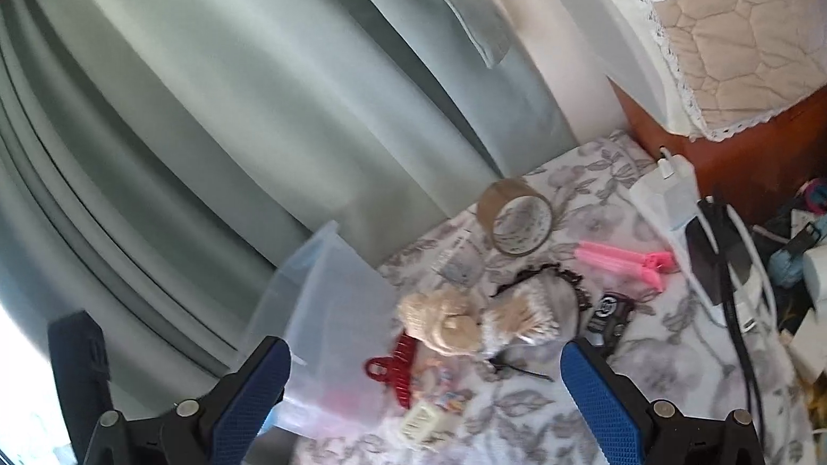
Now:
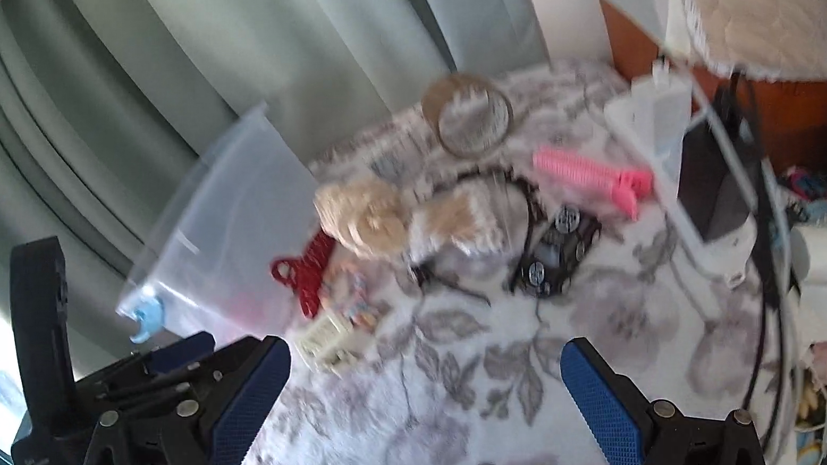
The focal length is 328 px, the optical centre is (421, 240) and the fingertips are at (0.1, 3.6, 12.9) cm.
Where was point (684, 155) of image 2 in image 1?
[688, 241]
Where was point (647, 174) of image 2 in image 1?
[666, 253]
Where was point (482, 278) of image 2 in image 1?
[545, 361]
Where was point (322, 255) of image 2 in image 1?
[409, 354]
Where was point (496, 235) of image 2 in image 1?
[553, 326]
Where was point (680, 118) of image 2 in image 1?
[688, 198]
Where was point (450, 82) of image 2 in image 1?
[497, 192]
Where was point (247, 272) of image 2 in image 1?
[342, 372]
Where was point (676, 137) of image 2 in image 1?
[686, 217]
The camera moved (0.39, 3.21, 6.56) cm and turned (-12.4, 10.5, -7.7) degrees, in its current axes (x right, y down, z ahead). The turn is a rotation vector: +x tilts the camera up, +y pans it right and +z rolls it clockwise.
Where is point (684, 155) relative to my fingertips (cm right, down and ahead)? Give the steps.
Match in image 1: (688, 241)
Lens distortion: large, but it mostly cancels out here
With the camera's turn undone = (688, 241) rotated by (12.4, -10.5, 7.7) degrees = (605, 202)
Shift in x = 605 − 684 = -79 px
Pixels from centre = 605 − 421 = 184 px
Depth = (focal length × move right − pixels from centre × move ahead) ÷ shift = (328 × 0.39 − 184 × 6.56) ÷ (-79) = (127.92 − 1207.04) ÷ (-79) = -1079.12 ÷ (-79) = 13.7 cm
Right of the camera ≈ 15.0 cm
Down from the camera ≈ -4.9 cm
From the fingertips = (right, down, depth) − fingertips = (15.0, -4.9, 13.7) − (0.1, 3.6, 12.9) = (14.9, -8.5, 0.8) cm
Would the fingertips close on that exact spot? no
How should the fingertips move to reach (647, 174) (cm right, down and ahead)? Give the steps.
Match in image 1: (666, 253)
Lens distortion: too large to triangulate
Depth by eye ≈ 20.0 cm
Right of the camera ≈ 16.9 cm
Down from the camera ≈ -5.0 cm
From the fingertips = (right, down, depth) − fingertips = (16.9, -5.0, 20.0) − (0.1, 3.6, 12.9) = (16.8, -8.6, 7.1) cm
Would the fingertips close on that exact spot? no
